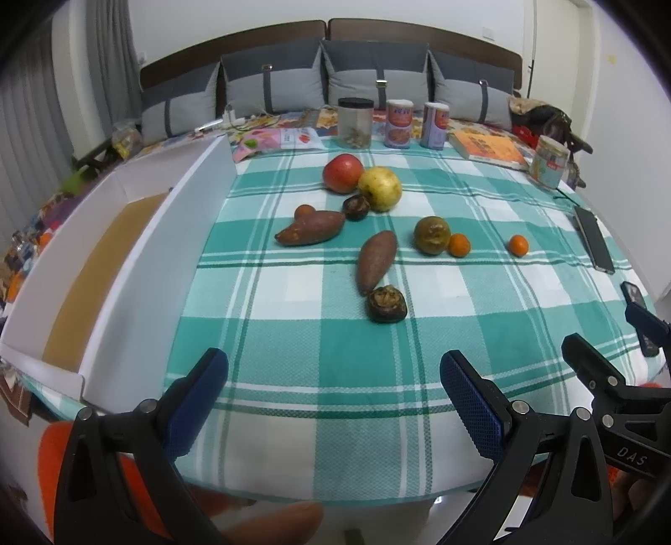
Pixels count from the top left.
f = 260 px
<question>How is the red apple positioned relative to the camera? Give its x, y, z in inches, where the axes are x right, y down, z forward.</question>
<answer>(0.5, -6.3, 15.0)</answer>
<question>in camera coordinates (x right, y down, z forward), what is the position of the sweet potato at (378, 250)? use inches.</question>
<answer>(2.0, -1.1, 10.9)</answer>
